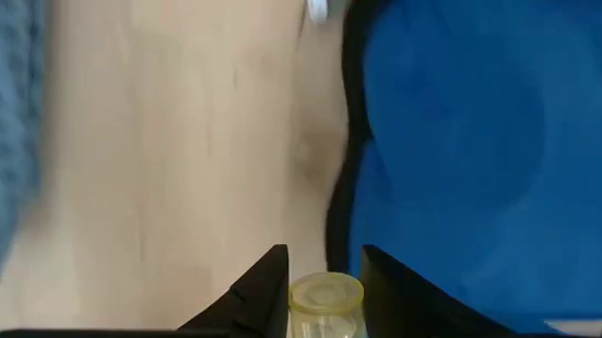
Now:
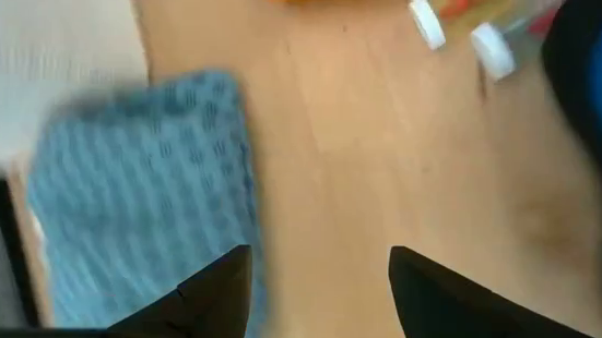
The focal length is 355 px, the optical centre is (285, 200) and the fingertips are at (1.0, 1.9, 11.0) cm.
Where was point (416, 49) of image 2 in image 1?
out of view
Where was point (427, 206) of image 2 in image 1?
[228, 116]
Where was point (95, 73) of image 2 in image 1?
out of view
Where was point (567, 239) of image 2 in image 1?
[317, 170]
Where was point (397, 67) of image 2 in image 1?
out of view
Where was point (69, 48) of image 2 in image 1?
out of view
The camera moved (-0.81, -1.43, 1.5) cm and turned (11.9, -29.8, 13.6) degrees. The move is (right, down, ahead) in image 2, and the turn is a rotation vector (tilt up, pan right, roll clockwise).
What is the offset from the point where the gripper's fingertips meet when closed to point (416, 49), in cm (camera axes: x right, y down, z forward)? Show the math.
In image 1: out of view, so can't triangulate
Estimated depth ≈ 19.9 cm
Right of the camera = (x - centre x) × depth / focal length = (416 - 285) × 19.9 / 355 = 7.3 cm
Down from the camera = (y - centre y) × depth / focal length = (49 - 200) × 19.9 / 355 = -8.5 cm
From the fingertips = (right, down, depth) - fingertips = (7.3, -8.5, 19.9) - (1.0, 1.9, 11.0) = (6.3, -10.4, 8.9) cm
If I closed now, would that point be between the fingertips? no
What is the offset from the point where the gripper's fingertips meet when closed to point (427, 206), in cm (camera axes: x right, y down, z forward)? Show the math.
In image 1: (228, 116)
Lens distortion: small
Without the rotation = (228, 116) rotated by (-11.9, 29.8, -13.6) degrees = (407, 183)
Parallax in y = 183 - 206 = -23 px
Pixels from centre = 183 - 200 = -17 px
Depth = (focal length × move down - pixels from centre × move ahead) / parallax = (355 × (-1.43) - (-17) × 1.5) / (-23) = (-507.65 - (-25.5)) / (-23) = -482.15 / (-23) = 21.0 cm
Right of the camera = (x - centre x) × depth / focal length = (427 - 285) × 21.0 / 355 = 8.4 cm
Down from the camera = (y - centre y) × depth / focal length = (206 - 200) × 21.0 / 355 = 0.4 cm
From the fingertips = (right, down, depth) - fingertips = (8.4, 0.4, 21.0) - (1.0, 1.9, 11.0) = (7.4, -1.5, 10.0) cm
If I closed now, would that point be between the fingertips? no
